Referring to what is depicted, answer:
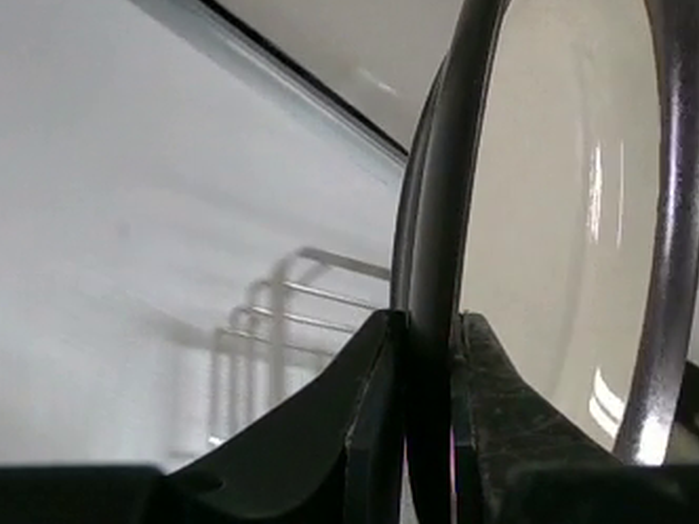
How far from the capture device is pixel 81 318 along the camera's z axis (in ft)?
1.476

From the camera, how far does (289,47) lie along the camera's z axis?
0.603 meters

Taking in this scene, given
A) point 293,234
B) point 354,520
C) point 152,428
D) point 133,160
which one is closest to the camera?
point 354,520

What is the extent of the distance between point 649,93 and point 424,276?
0.509 ft

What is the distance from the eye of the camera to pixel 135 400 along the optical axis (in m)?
0.451

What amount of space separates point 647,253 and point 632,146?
0.038 m

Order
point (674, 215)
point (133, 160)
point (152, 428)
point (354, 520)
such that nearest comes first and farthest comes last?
point (354, 520)
point (674, 215)
point (152, 428)
point (133, 160)

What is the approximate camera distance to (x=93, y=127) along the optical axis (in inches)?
19.54

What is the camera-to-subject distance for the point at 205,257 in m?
0.510

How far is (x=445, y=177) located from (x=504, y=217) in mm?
76

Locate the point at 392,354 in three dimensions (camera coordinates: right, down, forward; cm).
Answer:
(0.6, 1.3, 12.0)

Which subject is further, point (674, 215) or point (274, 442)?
point (674, 215)

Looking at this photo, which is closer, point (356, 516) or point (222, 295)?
point (356, 516)

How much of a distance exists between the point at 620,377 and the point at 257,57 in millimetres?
413

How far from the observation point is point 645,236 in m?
0.263

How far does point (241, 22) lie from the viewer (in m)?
0.597

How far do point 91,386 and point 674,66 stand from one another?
327 millimetres

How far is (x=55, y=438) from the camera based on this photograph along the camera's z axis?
1.379ft

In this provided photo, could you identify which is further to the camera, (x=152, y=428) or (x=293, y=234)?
(x=293, y=234)

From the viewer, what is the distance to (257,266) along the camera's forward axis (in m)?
0.535

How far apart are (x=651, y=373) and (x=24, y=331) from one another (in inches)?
12.10

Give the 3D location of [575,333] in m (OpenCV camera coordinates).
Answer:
(0.070, 0.022, 0.248)

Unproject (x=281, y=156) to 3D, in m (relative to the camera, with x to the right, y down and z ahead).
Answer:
(-0.046, -0.073, 0.581)
